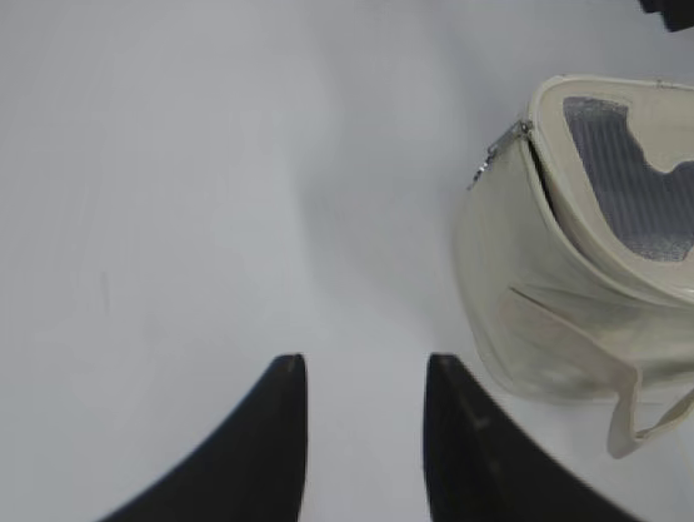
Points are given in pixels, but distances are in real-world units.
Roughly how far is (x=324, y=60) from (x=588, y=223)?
14.04 inches

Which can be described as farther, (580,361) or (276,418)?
(580,361)

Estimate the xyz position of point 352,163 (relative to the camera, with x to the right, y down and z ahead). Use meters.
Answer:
(0.004, -0.081, 0.509)

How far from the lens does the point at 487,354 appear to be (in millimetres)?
418

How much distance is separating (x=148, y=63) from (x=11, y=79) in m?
0.11

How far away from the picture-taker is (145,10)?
57.1 cm

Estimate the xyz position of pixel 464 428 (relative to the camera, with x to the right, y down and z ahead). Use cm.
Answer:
(1.7, 2.4, 9.0)

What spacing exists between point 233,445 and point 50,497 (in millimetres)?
311

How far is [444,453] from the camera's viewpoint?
101 mm

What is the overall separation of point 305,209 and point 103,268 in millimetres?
150

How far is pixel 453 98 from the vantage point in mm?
573

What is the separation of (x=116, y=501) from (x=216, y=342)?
10.5cm

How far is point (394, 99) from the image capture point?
56.0 cm

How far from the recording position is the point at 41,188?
448 mm

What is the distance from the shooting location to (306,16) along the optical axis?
1.985ft

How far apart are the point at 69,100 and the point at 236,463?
0.49m

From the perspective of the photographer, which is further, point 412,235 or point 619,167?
point 412,235

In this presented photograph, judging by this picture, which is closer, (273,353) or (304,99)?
(273,353)

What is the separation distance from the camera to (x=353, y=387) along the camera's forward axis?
1.318 feet

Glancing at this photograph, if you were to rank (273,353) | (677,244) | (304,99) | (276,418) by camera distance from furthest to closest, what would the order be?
(304,99) → (273,353) → (677,244) → (276,418)

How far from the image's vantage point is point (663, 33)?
68.8cm

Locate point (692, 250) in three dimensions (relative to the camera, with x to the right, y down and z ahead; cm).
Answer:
(17.2, -0.5, 30.7)

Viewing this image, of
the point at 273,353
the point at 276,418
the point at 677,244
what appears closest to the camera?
the point at 276,418
